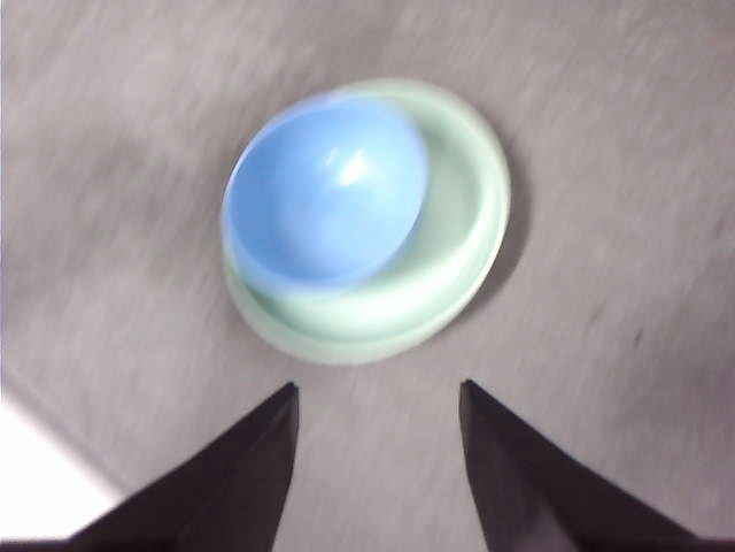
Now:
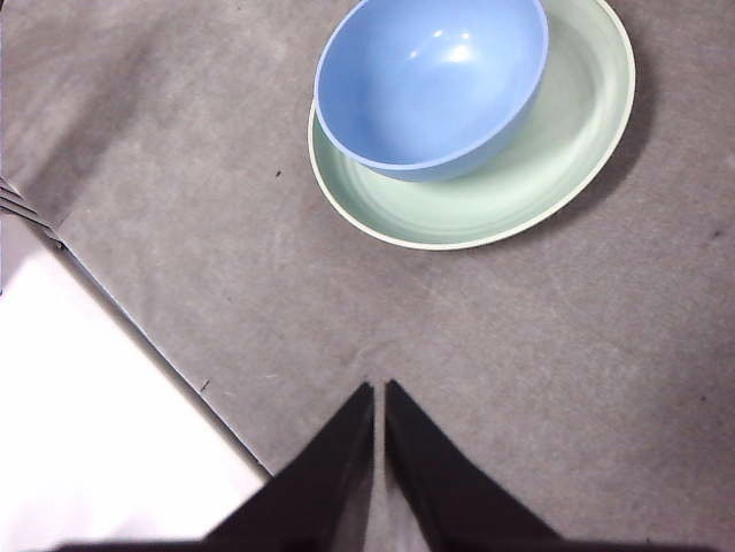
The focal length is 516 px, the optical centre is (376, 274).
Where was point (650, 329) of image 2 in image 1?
[548, 411]
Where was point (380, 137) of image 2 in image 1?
[295, 247]
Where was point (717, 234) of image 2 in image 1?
[594, 318]
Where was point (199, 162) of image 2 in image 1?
[124, 278]
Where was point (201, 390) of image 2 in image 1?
hidden
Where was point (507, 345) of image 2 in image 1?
[428, 438]
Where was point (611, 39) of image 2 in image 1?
[486, 151]
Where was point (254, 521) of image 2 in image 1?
on the gripper
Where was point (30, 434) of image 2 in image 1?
out of view
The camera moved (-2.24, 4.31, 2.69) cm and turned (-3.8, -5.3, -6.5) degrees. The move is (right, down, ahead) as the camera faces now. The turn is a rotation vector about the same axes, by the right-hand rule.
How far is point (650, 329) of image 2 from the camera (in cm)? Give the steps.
In image 1: (548, 411)
Lens distortion: small
With the camera's turn undone = (548, 411) rotated by (3.8, 5.3, 6.5) degrees = (584, 401)
Shift in y = 401 − 329 = 72 px
Pixels from centre = 401 − 274 = 127 px
Depth = (focal length × move down − pixels from centre × move ahead) ÷ shift = (516 × 4.31 − 127 × 2.69) ÷ 72 = (2223.96 − 341.63) ÷ 72 = 1882.33 ÷ 72 = 26.1 cm
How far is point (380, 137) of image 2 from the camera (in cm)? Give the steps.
In image 1: (295, 247)
Lens distortion: small
With the camera's turn undone = (295, 247) rotated by (3.8, 5.3, 6.5) degrees = (348, 207)
Shift in y = 207 − 137 = 70 px
Pixels from centre = 207 − 274 = -67 px
Depth = (focal length × move down − pixels from centre × move ahead) ÷ shift = (516 × 4.31 − (-67) × 2.69) ÷ 70 = (2223.96 − (-180.23)) ÷ 70 = 2404.19 ÷ 70 = 34.3 cm
